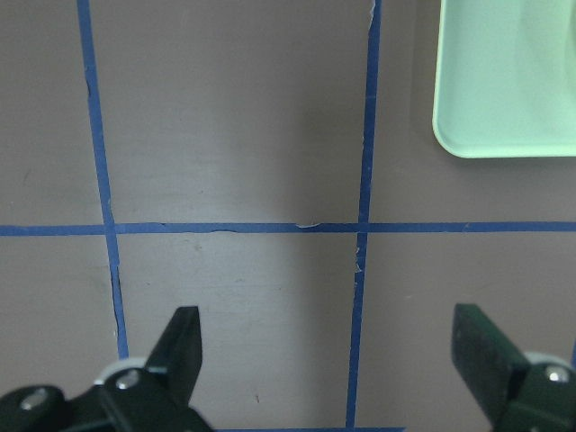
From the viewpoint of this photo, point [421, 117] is 376 millimetres away.
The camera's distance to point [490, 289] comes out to 424 millimetres.
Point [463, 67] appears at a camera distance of 365 millimetres.
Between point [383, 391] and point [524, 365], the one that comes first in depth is point [524, 365].
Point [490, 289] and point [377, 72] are 243 millimetres apart.
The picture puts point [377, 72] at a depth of 364 millimetres.
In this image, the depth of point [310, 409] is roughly 456 millimetres.
